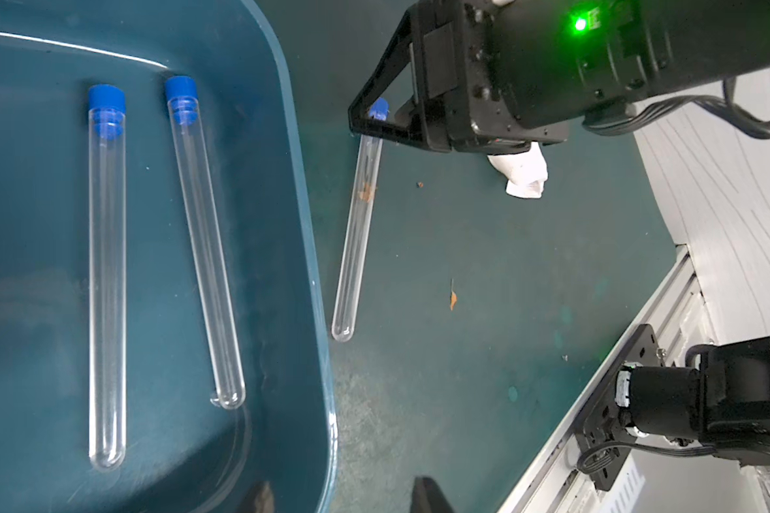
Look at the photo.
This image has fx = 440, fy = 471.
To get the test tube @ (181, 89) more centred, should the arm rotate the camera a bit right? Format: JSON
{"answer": "no"}
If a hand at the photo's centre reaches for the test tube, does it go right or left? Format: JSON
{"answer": "left"}
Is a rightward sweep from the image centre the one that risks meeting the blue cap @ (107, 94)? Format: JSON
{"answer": "no"}
